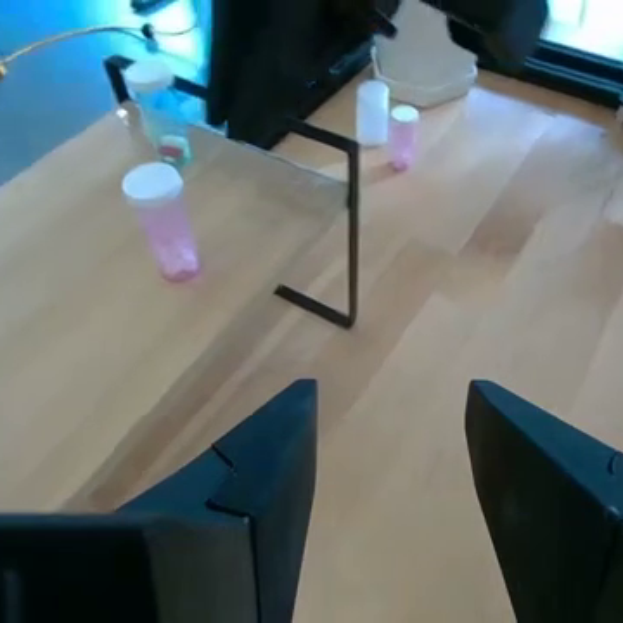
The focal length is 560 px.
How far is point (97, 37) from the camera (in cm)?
256.0
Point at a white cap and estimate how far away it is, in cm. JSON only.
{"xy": [149, 75], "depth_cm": 32.4}
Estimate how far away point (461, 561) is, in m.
0.357
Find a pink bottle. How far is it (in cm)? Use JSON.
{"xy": [153, 180], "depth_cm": 26.9}
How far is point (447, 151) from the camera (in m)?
0.614
